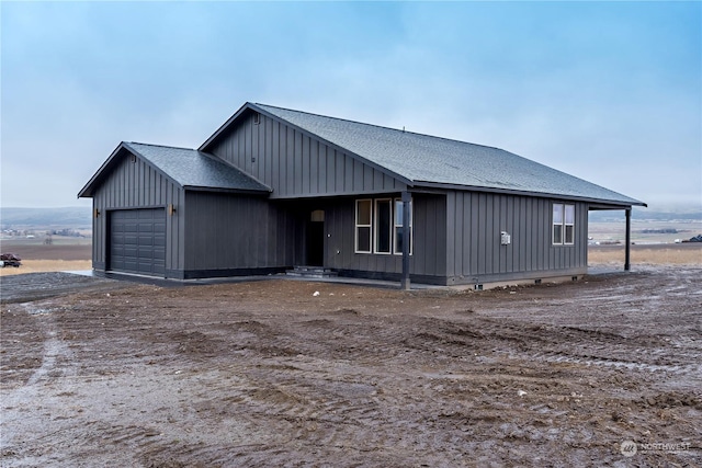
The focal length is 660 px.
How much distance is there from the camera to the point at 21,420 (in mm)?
5484

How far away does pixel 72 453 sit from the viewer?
4699mm

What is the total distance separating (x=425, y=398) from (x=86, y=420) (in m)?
2.92

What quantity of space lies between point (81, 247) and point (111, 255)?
41.7 metres

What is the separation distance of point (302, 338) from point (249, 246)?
10589 mm

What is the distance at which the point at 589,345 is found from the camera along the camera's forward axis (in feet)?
28.3

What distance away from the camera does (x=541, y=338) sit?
913 centimetres

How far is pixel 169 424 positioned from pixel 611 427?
11.3 ft

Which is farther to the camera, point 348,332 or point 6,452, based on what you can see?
point 348,332

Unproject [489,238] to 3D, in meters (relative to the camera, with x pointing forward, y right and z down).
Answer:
(17.66, 3.72, 0.12)

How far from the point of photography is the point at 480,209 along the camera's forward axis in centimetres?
1730

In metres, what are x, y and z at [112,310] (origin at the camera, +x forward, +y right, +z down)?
(12.27, -4.44, 1.43)

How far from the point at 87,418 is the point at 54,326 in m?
5.57

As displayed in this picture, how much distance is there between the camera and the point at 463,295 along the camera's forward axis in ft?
50.5

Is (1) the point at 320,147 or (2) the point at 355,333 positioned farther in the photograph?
(1) the point at 320,147

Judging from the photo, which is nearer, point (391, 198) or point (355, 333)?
point (355, 333)

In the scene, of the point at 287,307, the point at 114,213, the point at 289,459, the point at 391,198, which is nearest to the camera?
the point at 289,459

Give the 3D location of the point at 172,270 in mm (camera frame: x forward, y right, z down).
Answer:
(18312, -4950, 1005)

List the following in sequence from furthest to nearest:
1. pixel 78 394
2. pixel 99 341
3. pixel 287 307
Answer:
pixel 287 307
pixel 99 341
pixel 78 394

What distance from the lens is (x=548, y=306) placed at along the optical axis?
13188 millimetres

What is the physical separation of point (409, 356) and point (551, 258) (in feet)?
43.9

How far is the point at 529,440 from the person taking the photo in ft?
15.8

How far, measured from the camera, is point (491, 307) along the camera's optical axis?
1297 cm
